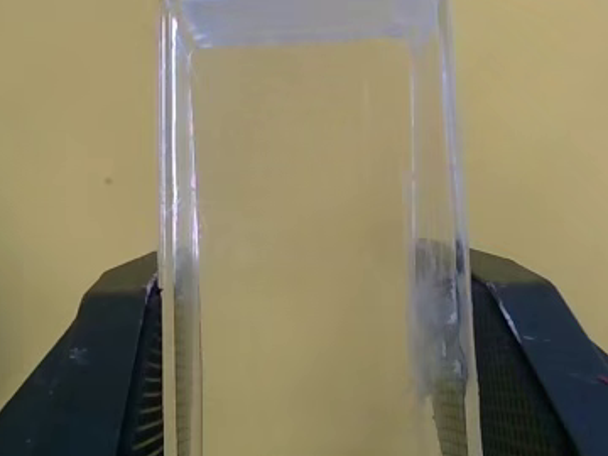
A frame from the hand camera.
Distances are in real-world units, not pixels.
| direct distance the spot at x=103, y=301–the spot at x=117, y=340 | 0.7 cm |
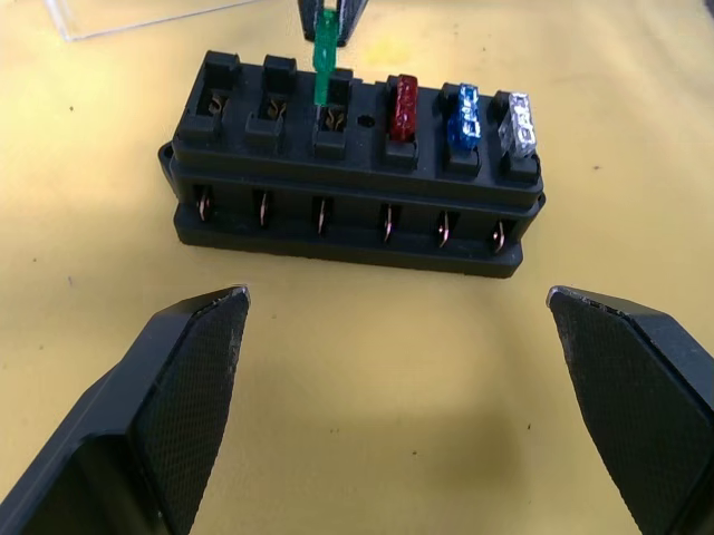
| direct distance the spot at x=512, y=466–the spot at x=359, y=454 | 3.5 cm |
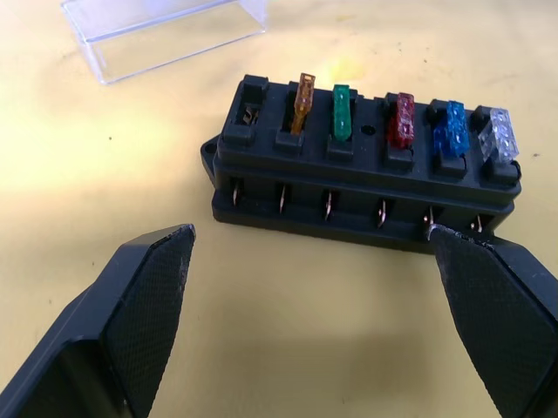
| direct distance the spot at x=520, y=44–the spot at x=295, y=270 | 18.5 cm |
